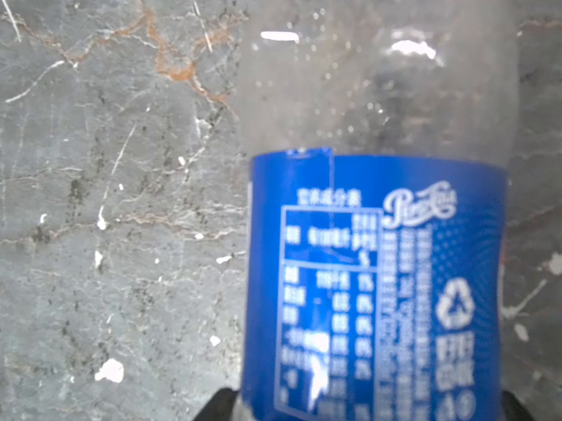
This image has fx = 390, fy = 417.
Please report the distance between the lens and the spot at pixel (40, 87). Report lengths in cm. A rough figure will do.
17 cm

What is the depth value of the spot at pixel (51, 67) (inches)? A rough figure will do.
7 in

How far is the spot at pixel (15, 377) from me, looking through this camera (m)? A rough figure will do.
0.18 m

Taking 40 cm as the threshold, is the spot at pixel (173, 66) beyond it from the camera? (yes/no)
no

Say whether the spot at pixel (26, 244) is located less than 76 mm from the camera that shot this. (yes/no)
no

